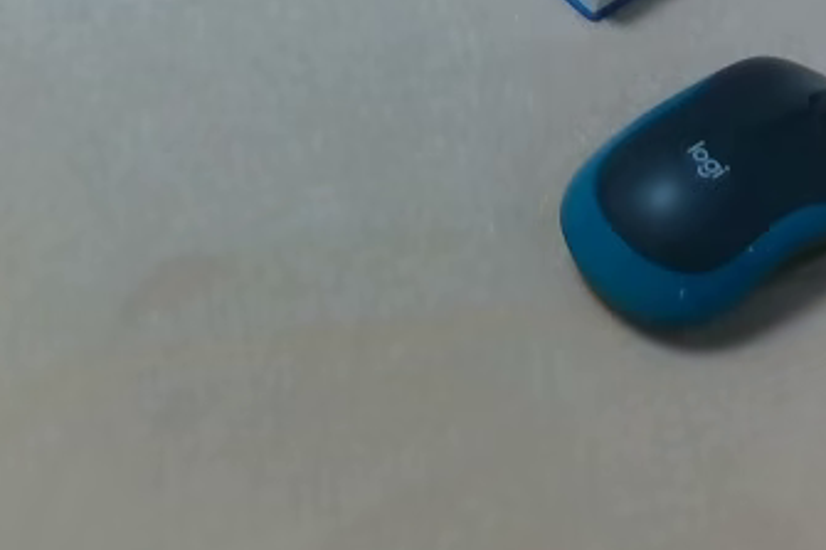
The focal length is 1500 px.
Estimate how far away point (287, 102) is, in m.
0.435
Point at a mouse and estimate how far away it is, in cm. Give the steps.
Position in the image: (733, 193)
Edge pixels: (672, 96), (778, 274)
Apparent size = sqrt((778 - 672)^2 + (274 - 96)^2) = 207 px
Real size ≈ 5.5 cm
Depth = focal length * real size / apparent size = 1500 * 5.5 / 207 = 39.9 cm
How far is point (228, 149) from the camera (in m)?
0.427
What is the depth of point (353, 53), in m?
0.444
